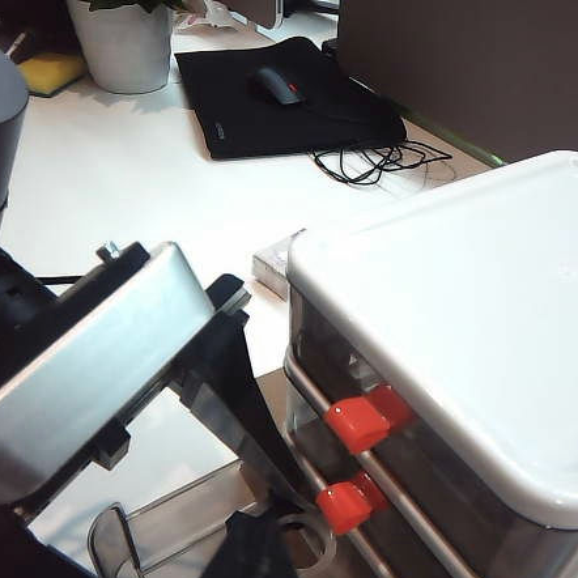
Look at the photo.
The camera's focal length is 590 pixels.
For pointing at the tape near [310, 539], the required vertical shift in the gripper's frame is down.
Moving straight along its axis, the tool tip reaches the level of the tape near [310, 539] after 5 in.
